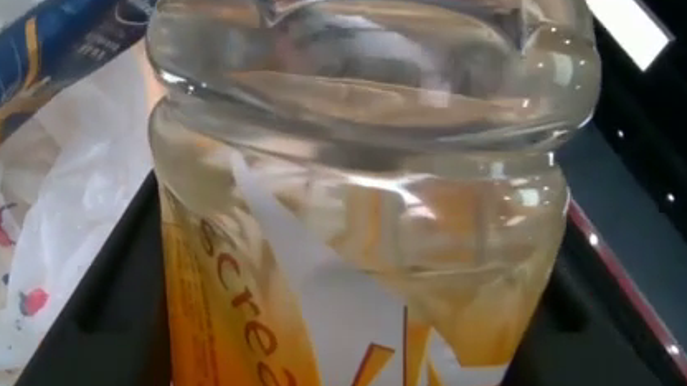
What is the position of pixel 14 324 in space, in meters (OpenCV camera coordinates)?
(-0.182, 0.073, 0.276)

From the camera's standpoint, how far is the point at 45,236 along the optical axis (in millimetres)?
329

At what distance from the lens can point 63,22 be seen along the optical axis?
26.4 centimetres

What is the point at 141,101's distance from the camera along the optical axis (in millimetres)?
361

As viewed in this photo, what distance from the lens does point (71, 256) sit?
0.33 metres

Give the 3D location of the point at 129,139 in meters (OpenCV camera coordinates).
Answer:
(-0.149, -0.037, 0.359)

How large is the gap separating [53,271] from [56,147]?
0.09 metres

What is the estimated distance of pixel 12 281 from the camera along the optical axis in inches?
12.03

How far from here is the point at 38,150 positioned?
34.2 cm

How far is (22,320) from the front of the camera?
28.0 centimetres

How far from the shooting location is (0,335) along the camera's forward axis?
23.4cm

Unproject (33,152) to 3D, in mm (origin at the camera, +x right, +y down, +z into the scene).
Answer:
(-210, -27, 340)

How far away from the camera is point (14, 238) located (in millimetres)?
329
